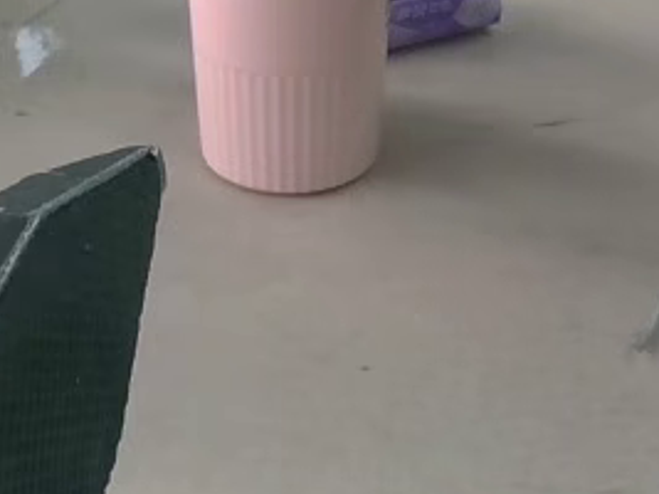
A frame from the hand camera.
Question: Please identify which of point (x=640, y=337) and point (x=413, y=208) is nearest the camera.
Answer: Going with point (x=640, y=337).

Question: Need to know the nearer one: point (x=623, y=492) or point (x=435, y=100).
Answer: Point (x=623, y=492) sits closer.

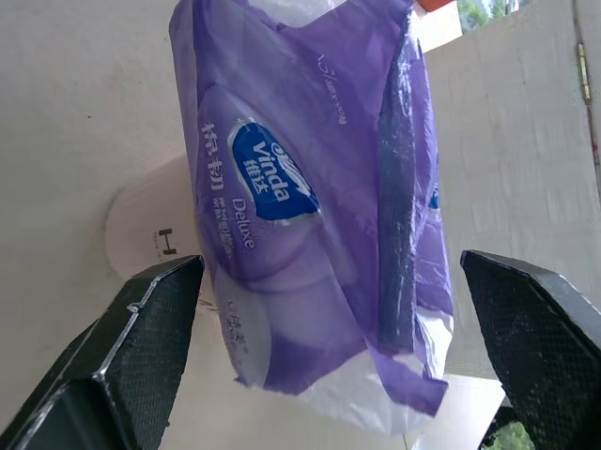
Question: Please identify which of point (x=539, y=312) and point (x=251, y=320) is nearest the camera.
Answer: Going with point (x=539, y=312).

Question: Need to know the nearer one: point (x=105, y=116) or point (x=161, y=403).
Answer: Point (x=161, y=403) sits closer.

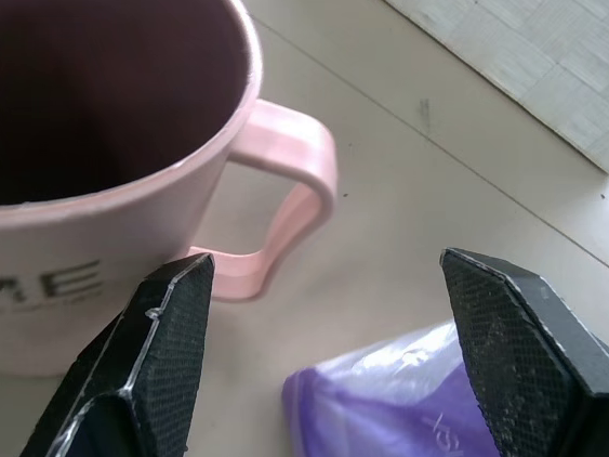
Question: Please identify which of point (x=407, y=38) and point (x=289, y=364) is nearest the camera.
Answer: Going with point (x=289, y=364).

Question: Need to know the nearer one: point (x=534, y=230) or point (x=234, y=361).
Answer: Point (x=234, y=361) sits closer.

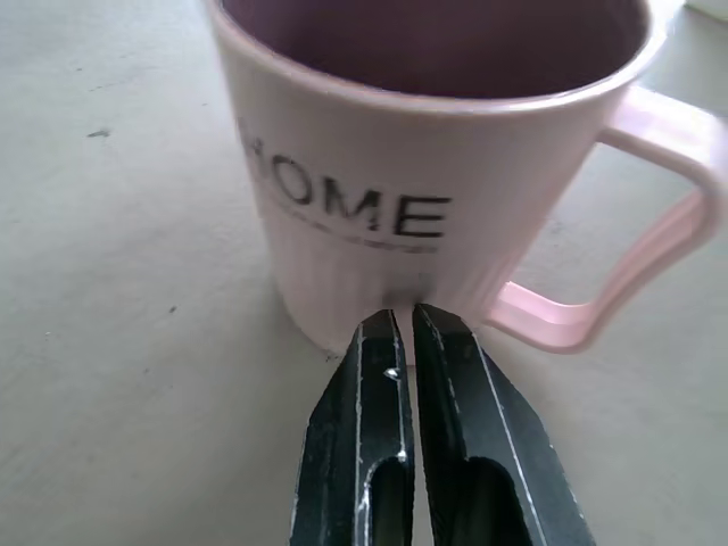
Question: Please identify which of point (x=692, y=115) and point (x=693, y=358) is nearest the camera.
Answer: Going with point (x=692, y=115).

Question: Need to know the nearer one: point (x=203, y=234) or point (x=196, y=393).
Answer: Point (x=196, y=393) sits closer.

